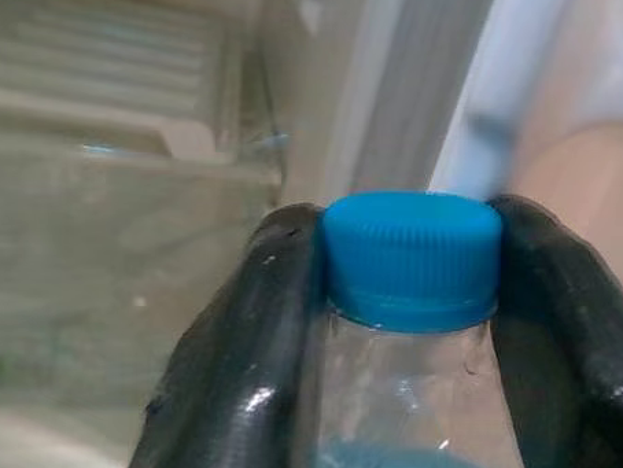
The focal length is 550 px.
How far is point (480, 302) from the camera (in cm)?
8.7
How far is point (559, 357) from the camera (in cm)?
6.7
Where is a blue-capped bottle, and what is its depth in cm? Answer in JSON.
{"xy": [401, 389], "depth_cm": 9.6}
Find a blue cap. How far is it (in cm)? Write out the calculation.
Position in the image: (413, 254)
Edges: (329, 258), (499, 266)
Apparent size = √((499 − 329)² + (266 − 258)²) = 170 px
Real size ≈ 2.7 cm
Depth = focal length × real size / apparent size = 550 × 2.7 / 170 = 8.7 cm
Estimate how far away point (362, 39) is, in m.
0.222
